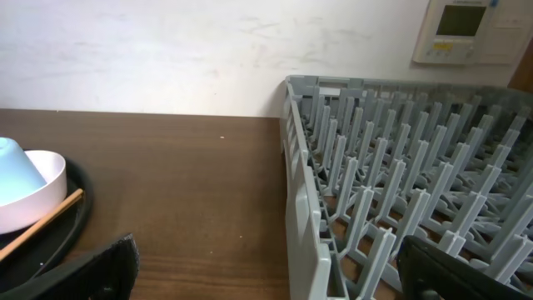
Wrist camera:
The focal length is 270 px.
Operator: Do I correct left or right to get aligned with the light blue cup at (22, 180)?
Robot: left
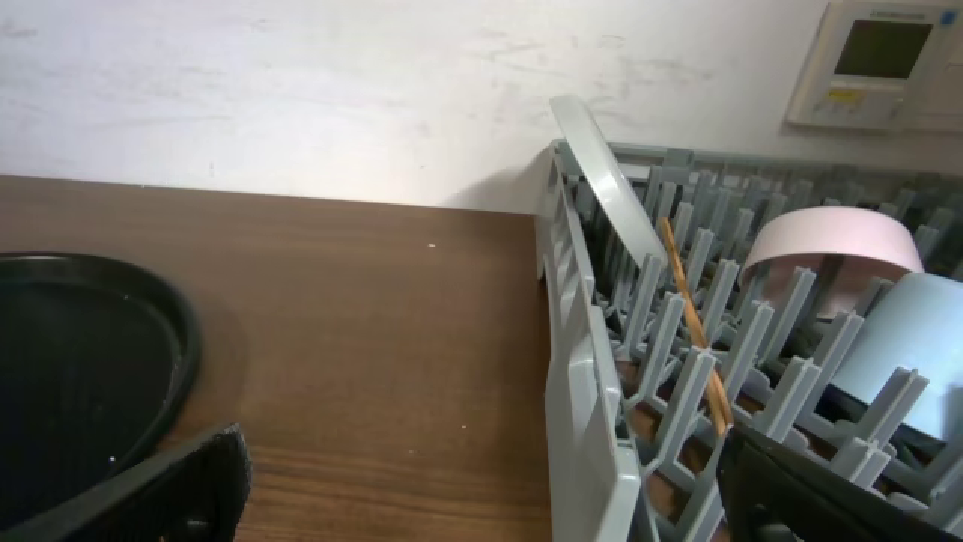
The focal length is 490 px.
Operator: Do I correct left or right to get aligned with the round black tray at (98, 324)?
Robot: left
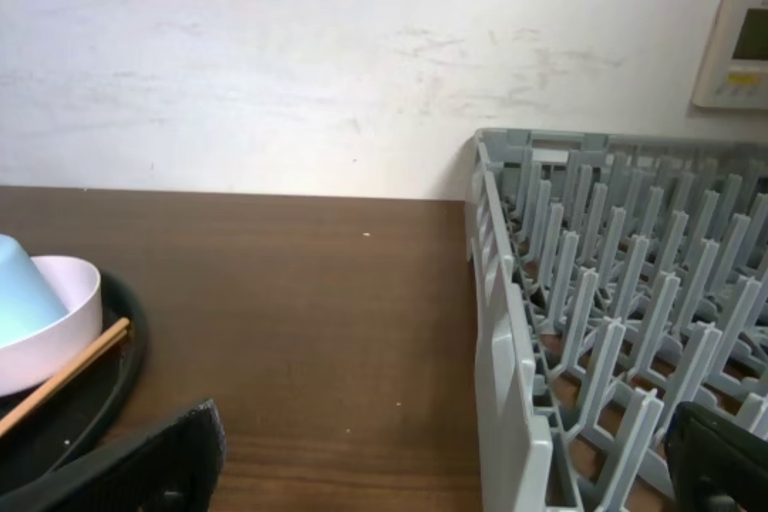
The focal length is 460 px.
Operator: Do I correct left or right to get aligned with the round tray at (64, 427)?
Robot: left
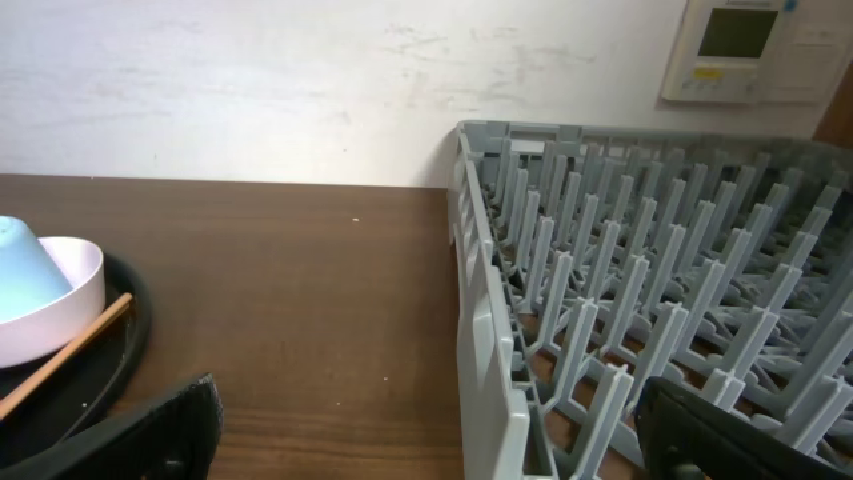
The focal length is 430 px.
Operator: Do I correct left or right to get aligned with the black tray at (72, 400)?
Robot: left
